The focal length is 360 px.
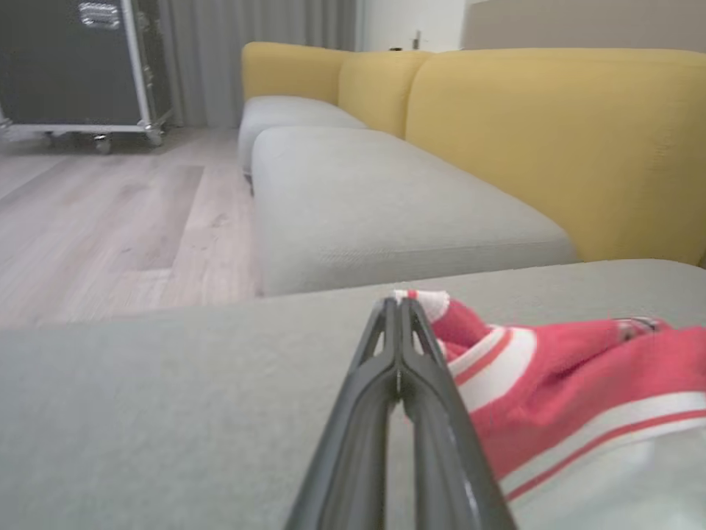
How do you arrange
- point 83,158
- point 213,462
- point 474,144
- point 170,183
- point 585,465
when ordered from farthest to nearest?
point 83,158
point 170,183
point 474,144
point 213,462
point 585,465

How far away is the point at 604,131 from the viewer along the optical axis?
628mm

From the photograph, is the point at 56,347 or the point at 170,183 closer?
the point at 56,347

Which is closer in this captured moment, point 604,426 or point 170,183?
point 604,426

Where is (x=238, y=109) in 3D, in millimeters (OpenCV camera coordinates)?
(-940, -1294, 3156)

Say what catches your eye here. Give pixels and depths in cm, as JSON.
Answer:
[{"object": "yellow backrest", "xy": [587, 140], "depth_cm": 66.4}, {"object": "garment", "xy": [587, 383], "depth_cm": 14.5}]

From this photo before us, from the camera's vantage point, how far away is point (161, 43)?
2673mm

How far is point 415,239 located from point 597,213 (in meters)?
0.39

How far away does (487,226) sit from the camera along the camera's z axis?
1.991ft

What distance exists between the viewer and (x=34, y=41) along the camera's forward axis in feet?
6.06

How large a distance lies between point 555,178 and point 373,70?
1354mm

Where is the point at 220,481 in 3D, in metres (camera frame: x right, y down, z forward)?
(-0.065, 0.106, 0.178)

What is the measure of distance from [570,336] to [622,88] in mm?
687

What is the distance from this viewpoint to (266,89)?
2.42 meters

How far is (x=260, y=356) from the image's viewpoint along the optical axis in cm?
26.4

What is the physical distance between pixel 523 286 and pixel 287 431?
296mm

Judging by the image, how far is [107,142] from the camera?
215.4cm

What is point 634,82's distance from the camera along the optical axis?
58.0 centimetres
